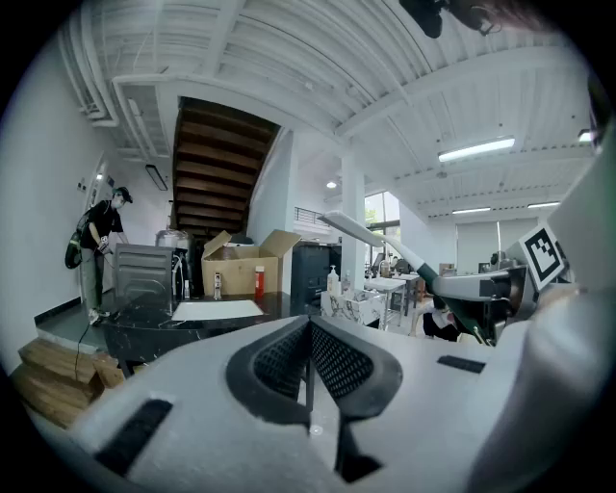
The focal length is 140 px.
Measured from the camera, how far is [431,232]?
15.203 feet

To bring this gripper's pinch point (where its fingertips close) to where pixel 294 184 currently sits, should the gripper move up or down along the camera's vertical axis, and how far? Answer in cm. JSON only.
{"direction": "up", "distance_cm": 71.6}

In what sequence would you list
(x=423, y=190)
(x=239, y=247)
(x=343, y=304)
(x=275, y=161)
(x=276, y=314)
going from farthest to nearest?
(x=423, y=190), (x=275, y=161), (x=239, y=247), (x=343, y=304), (x=276, y=314)

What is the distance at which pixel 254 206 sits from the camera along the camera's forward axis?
261.9 centimetres

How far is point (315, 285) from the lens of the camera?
172.2 centimetres

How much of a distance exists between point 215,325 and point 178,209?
2573 mm

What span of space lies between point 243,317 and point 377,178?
9.543 feet

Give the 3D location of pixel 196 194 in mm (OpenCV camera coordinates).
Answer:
(-1853, -851, 2006)

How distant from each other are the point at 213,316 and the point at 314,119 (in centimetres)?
209.0

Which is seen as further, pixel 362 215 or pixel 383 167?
pixel 383 167

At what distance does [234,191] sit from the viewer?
85.74 inches

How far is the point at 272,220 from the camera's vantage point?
5.678 ft

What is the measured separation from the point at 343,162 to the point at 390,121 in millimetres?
887

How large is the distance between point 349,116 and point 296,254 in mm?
1934

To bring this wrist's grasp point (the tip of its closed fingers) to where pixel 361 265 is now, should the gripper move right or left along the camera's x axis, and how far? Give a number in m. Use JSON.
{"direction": "right", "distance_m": 0.680}

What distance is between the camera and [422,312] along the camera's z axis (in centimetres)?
136.2

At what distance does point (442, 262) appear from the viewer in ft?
14.213

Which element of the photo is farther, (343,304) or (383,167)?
(383,167)

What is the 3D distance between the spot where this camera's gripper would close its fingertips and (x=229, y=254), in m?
1.288

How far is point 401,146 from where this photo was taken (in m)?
1.847

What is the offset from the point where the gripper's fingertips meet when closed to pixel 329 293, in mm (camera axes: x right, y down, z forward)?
(199, 408, 1224)

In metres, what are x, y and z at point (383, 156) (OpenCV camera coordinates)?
(1.359, -1.591, 2.200)

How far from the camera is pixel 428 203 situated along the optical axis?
373.8cm

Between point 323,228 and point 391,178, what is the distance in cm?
378.2

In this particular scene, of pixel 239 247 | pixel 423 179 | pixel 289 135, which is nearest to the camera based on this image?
pixel 239 247

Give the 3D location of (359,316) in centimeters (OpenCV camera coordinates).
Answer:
(40.1, 55.7, 102.8)

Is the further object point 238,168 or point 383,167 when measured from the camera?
point 383,167
